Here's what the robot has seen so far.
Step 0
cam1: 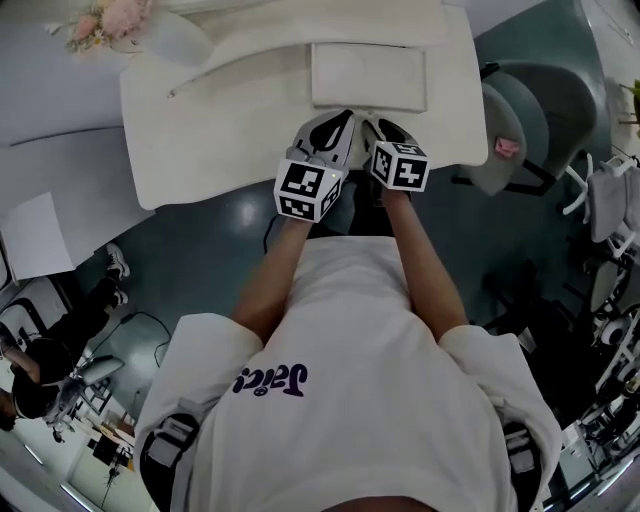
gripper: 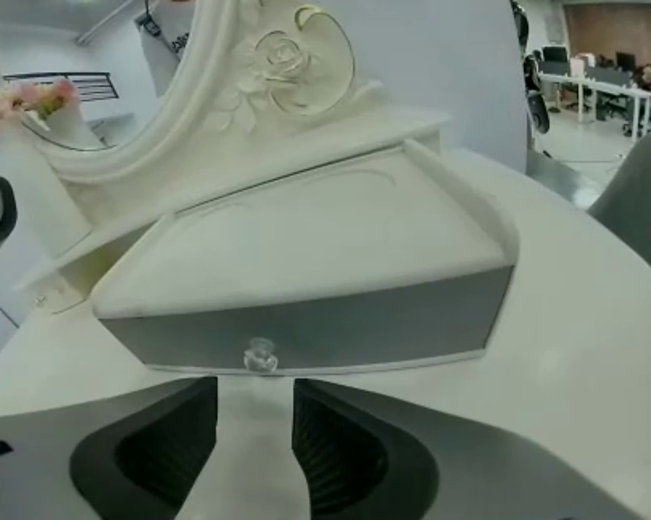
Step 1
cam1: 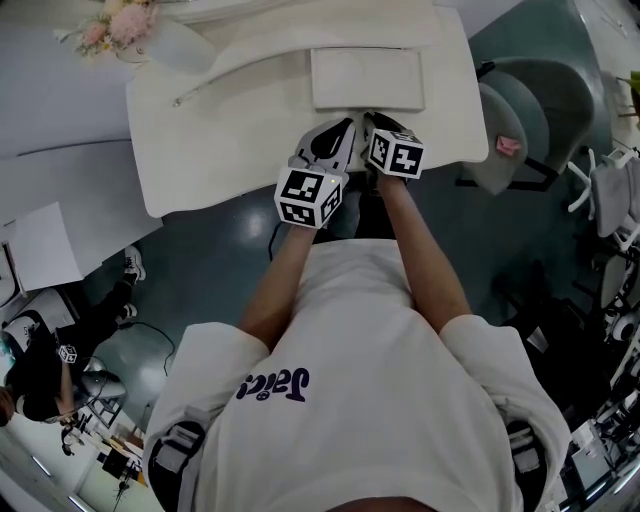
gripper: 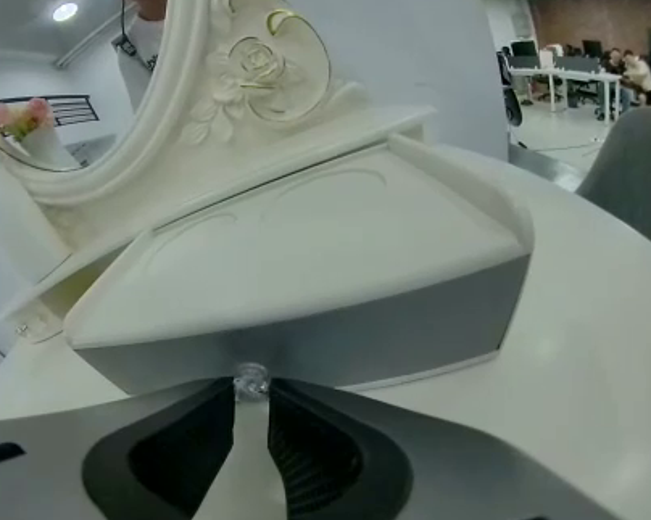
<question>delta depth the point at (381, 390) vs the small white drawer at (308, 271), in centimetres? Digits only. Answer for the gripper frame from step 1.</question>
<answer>3.1</answer>
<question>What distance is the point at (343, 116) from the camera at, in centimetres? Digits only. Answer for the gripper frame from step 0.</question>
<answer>29.6</answer>
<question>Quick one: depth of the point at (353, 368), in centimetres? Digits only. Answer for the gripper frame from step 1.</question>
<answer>12.1</answer>
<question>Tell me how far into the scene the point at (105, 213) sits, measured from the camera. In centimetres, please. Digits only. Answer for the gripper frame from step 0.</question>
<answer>30.2</answer>
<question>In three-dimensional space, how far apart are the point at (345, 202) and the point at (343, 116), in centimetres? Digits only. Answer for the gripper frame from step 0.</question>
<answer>20.6</answer>
